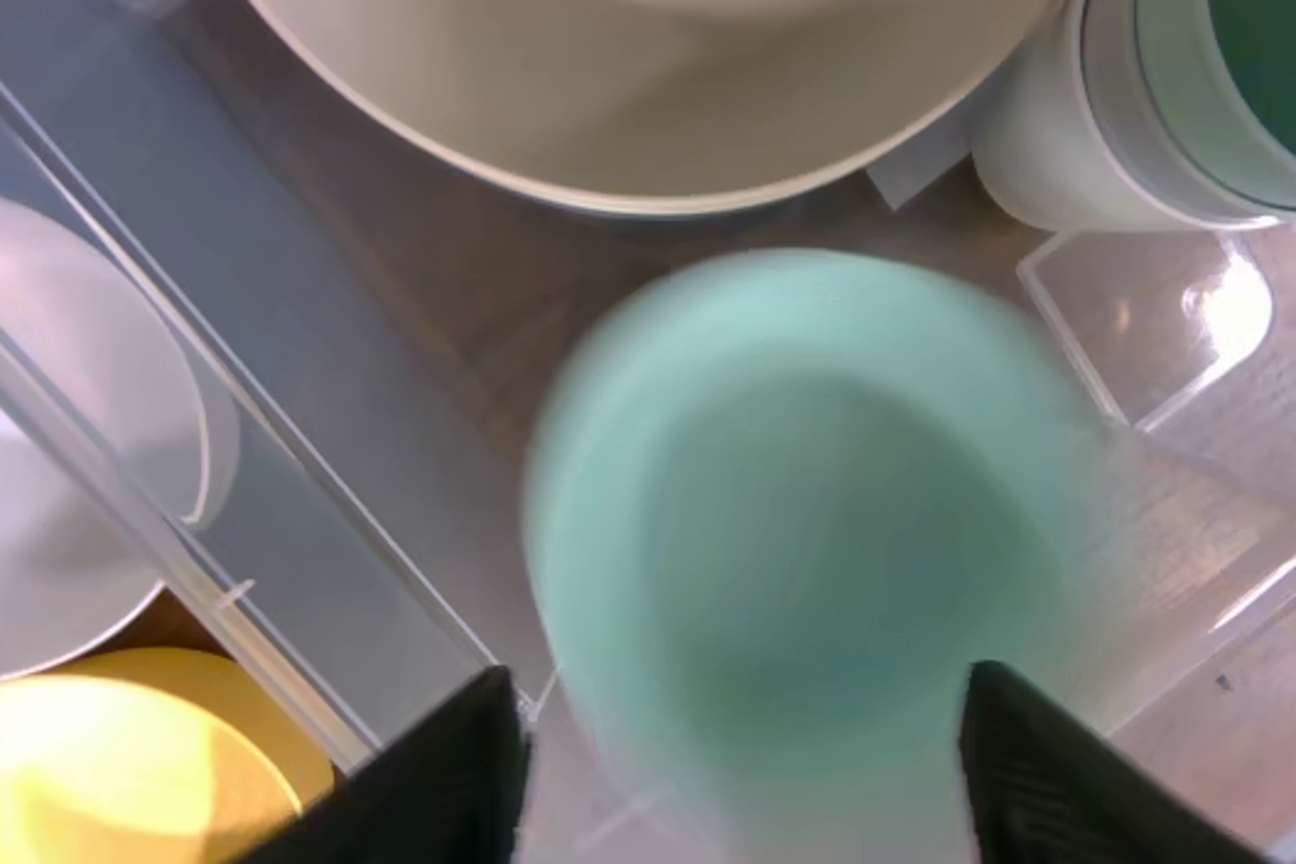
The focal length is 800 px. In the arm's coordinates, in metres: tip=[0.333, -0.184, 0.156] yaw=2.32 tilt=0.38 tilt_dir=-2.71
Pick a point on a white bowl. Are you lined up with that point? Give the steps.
White bowl: pixel (619, 106)
Where the gripper would land: (686, 478)
Error right in the picture ≈ -0.019 m
Error up in the picture ≈ 0.103 m
Picture right, in the arm's axes = (cos(yaw), sin(yaw)) = (cos(2.32), sin(2.32)) = (-0.681, 0.732)
Picture up, in the arm's axes = (-sin(yaw), cos(yaw)) = (-0.732, -0.681)
Move = error right * picture right + error up * picture up = -0.019 * (-0.681, 0.732) + 0.103 * (-0.732, -0.681) = (-0.062, -0.084) m
New position = tip + move = (0.333, -0.184) + (-0.062, -0.084) = (0.271, -0.268) m
Distance to move = sqrt((-0.062)^2 + (-0.084)^2) = 0.104 m
Lined up (within 0.02 m)? 0.104 >= 0.02, so no
